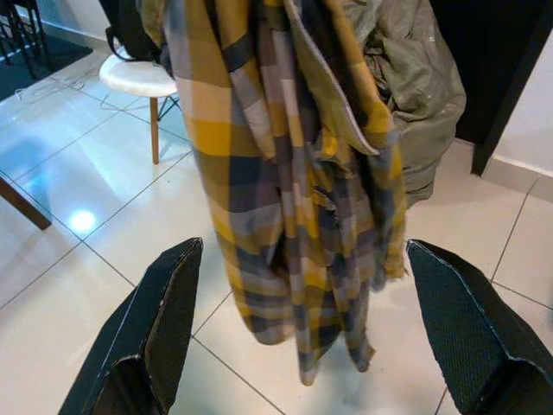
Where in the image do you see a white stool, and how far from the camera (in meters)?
(143, 77), 1.001 meters

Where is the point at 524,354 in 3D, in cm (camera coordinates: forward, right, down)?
(6.5, 4.6, 2.9)

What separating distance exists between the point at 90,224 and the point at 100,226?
0.05 m

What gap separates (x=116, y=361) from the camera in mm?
65

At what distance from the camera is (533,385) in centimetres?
6.4

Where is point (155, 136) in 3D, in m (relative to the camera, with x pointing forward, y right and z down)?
(1.330, -0.464, -0.247)

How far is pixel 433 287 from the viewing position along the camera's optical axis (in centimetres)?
9.6

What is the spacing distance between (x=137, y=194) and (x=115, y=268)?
314mm

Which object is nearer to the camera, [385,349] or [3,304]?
[385,349]

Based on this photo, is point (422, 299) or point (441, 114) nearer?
point (422, 299)

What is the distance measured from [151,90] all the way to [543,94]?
103.0cm

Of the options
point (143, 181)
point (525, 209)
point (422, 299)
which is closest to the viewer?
point (422, 299)

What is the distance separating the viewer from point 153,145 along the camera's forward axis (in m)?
1.37

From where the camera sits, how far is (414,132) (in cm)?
87.5

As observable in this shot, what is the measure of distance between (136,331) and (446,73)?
3.268 ft

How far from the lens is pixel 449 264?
0.292 feet

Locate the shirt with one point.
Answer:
(284, 199)

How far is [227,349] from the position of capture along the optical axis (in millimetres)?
903

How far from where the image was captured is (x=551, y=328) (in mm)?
817
